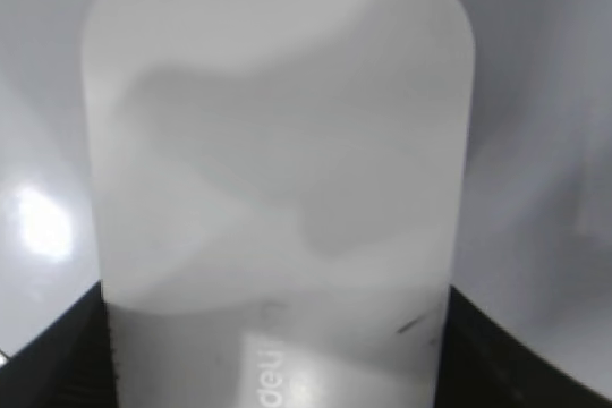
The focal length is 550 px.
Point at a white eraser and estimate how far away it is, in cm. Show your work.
Location: (279, 194)
Edge pixels: (96, 221), (457, 221)
Span in the image = 457 - 96 = 361 px
True span ≈ 6.0 cm
Depth = focal length × true span / span in the image = 550 × 6.0 / 361 = 9.1 cm
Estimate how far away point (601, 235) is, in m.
0.13
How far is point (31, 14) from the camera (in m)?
0.12
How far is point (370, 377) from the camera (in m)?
0.10
